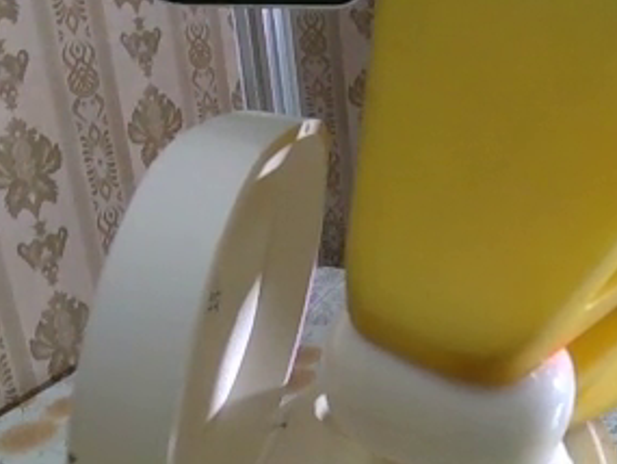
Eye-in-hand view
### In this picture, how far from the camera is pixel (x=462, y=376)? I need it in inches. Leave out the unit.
2.5

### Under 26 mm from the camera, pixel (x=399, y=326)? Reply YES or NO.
NO

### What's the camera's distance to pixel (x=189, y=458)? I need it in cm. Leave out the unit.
7.0

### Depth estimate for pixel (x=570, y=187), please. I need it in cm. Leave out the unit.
5.9

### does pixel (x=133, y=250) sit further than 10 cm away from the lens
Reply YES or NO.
NO

